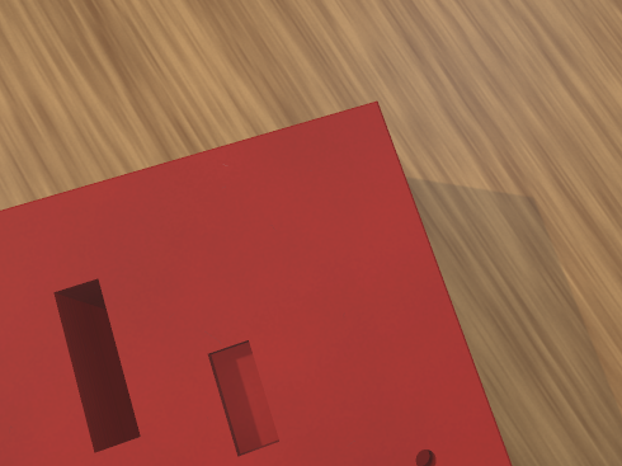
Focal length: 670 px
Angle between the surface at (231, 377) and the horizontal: 0°
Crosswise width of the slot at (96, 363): 1 centimeter
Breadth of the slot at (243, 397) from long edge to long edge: 1 centimeter
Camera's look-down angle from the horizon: 78°
